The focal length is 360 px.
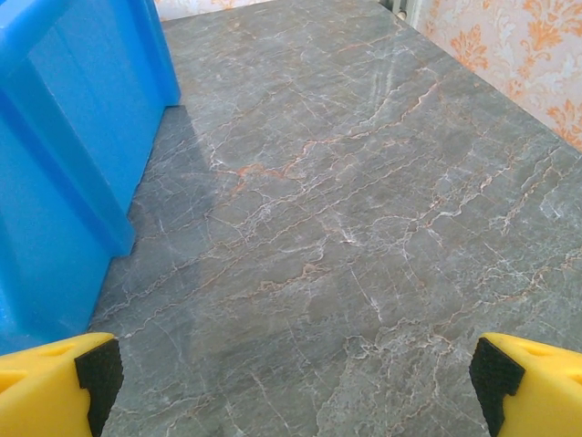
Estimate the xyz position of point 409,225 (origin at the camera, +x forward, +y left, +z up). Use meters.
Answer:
(0.195, -0.065, -0.004)

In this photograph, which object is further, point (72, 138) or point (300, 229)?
point (300, 229)

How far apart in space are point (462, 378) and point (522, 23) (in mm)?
311

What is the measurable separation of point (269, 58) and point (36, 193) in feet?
0.803

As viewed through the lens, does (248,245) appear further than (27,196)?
Yes

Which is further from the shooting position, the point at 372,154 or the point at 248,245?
the point at 372,154

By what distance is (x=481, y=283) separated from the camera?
172 mm

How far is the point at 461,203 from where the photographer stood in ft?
0.668

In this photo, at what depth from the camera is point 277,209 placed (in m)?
0.208

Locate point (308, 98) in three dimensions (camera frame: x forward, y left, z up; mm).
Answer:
(277, -14, 94)

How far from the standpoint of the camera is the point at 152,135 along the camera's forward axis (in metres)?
0.249

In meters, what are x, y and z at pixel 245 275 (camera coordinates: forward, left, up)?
(0.181, 0.023, -0.029)

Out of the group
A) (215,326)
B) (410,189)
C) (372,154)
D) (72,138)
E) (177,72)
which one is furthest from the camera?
(177,72)

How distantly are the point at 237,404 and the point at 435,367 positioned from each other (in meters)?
0.084

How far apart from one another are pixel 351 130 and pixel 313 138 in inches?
1.11

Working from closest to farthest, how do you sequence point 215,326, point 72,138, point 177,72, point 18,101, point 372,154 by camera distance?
point 18,101, point 72,138, point 215,326, point 372,154, point 177,72

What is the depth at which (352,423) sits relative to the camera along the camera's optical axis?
5.42 inches

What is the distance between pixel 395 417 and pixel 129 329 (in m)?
0.122

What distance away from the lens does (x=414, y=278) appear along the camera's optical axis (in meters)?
0.175

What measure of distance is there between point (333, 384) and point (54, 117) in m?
0.151

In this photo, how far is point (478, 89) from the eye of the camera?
274 mm

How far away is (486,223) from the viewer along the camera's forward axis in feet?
0.636

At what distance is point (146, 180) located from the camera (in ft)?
0.747
